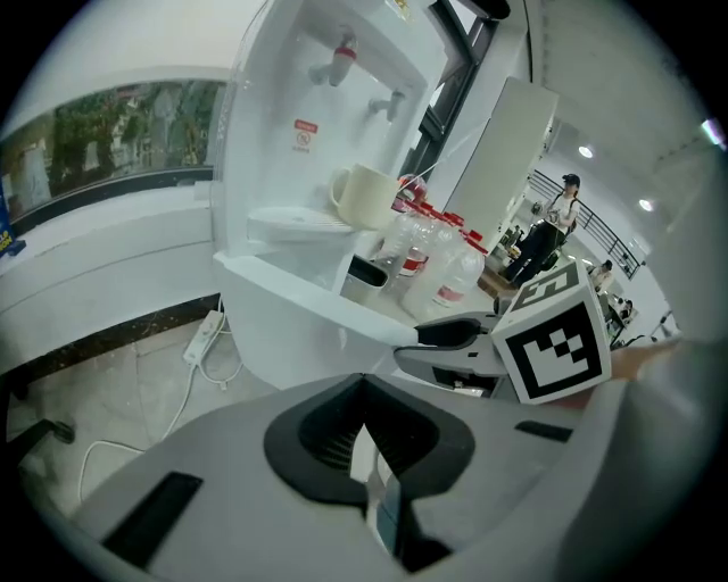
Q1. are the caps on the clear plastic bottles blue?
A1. No, they're red.

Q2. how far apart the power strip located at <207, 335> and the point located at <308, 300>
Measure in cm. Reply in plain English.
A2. They're about 48.7 cm apart.

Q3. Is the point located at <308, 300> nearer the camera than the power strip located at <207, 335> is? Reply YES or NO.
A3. YES.

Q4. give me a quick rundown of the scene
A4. A white water dispenser stands near a window, with a mug on its drip tray and clear plastic bottles beside it. Gripper hardware fills the foreground, including a cube with black and white markers. A person in a dark cap stands in the background on the right.

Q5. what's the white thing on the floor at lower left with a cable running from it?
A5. A power strip.

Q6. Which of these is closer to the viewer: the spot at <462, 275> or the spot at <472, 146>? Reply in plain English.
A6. It looks like the spot at <462, 275> is nearer.

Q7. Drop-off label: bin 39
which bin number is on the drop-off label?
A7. Bin 39.

